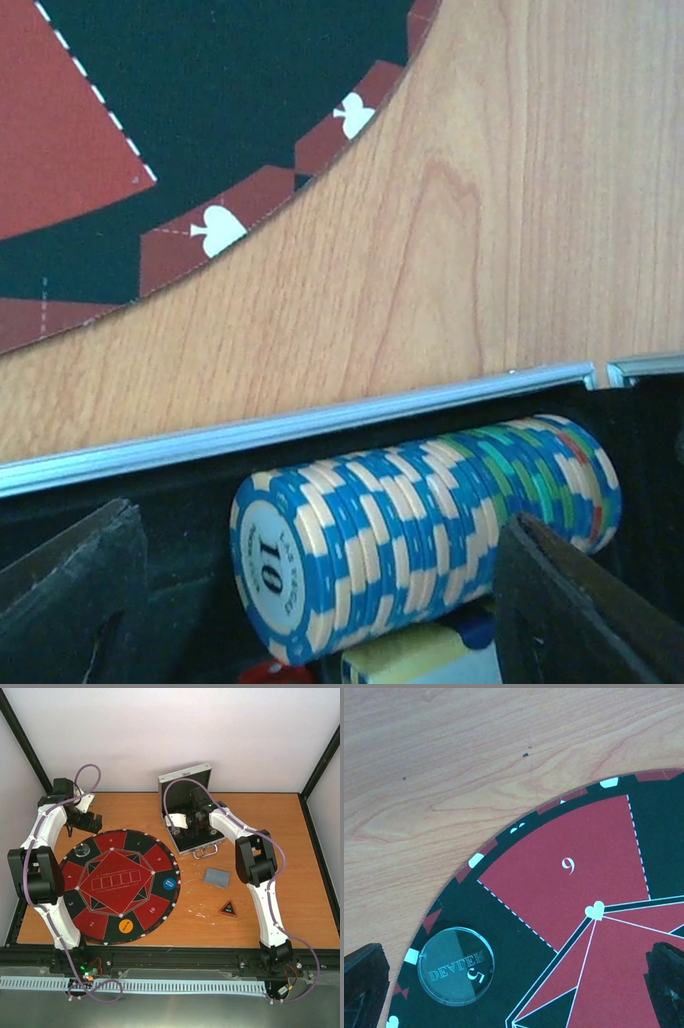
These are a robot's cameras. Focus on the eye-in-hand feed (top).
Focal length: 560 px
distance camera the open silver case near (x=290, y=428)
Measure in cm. approximately 11.7cm
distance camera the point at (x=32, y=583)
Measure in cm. approximately 6.1cm
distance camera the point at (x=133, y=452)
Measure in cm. approximately 10.3cm
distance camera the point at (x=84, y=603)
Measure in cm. approximately 6.9cm
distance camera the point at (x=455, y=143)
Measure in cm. approximately 19.3cm
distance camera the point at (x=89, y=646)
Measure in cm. approximately 7.6cm
